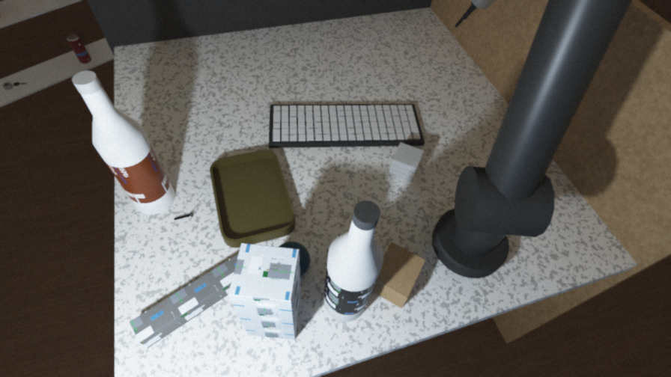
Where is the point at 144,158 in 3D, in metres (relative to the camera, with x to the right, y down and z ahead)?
(-0.320, -0.051, 0.638)

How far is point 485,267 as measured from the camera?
2.262ft

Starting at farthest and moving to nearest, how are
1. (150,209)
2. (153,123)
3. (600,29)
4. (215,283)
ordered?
(153,123), (150,209), (215,283), (600,29)

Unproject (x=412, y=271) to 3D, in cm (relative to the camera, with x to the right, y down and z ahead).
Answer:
(13.2, 14.4, 65.7)

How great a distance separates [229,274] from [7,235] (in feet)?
3.99

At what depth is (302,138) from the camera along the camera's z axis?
2.829ft

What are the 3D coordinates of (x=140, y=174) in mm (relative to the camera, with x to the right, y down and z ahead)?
(-333, -24, 652)

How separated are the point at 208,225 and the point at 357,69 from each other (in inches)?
22.92

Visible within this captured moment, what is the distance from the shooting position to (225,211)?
0.76m

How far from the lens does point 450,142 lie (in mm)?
907

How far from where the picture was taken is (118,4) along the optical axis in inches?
37.39

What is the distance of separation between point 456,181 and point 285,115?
0.42 metres

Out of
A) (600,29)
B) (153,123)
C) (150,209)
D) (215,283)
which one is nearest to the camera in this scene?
(600,29)

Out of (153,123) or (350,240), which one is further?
(153,123)

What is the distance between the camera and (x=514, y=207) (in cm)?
56.8

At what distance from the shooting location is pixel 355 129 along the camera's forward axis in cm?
89.2

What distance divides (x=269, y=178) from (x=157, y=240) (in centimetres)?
24.7

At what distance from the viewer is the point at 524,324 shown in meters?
1.14

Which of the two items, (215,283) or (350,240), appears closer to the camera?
(350,240)

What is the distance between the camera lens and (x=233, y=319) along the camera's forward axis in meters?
0.64

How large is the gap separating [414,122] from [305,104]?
0.892 ft

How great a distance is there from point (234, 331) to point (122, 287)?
21.5 cm

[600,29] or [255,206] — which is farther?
[255,206]
